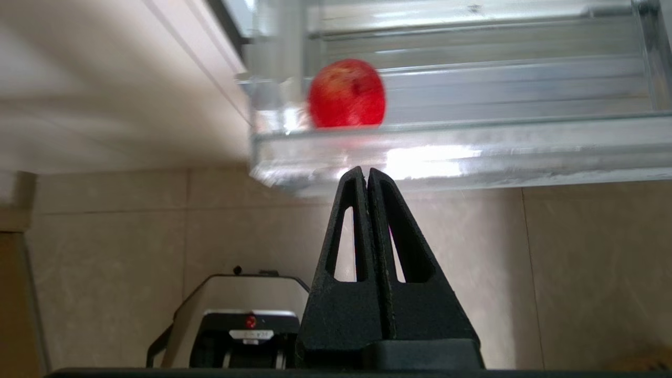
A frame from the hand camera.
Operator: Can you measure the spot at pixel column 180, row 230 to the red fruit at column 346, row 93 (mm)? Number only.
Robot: 1130
